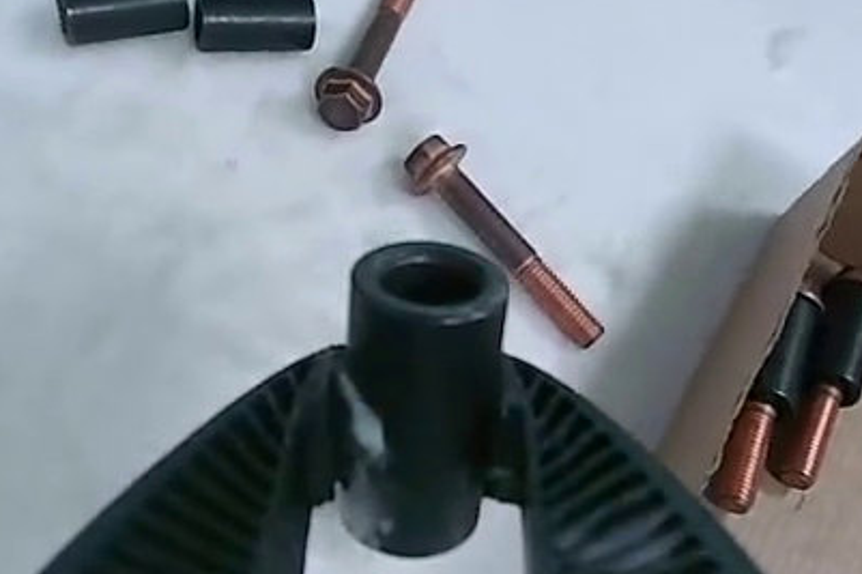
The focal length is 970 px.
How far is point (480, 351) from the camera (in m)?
0.118
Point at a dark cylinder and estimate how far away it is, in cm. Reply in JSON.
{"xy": [420, 379], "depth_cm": 11.7}
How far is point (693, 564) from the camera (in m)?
0.091
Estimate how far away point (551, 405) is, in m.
0.120
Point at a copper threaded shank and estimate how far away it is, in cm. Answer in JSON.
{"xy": [734, 486], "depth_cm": 24.6}
